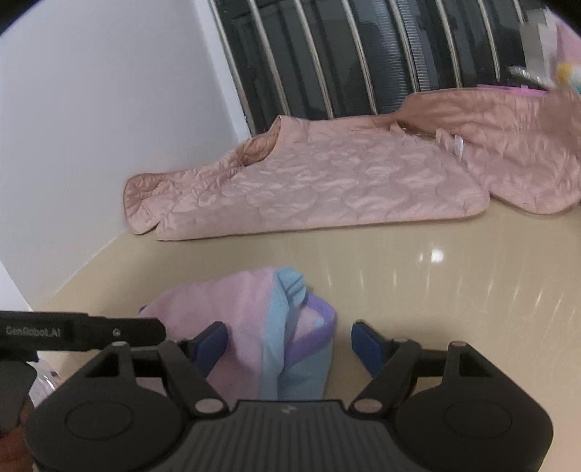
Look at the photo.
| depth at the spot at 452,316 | 15.5 centimeters |
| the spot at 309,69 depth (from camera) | 65.9 centimeters |
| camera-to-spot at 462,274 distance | 18.1 centimeters |
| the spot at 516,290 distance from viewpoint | 14.9 centimeters |
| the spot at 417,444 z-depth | 4.2 centimeters |
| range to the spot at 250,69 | 74.3 centimeters |
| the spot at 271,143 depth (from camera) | 70.3 centimeters |
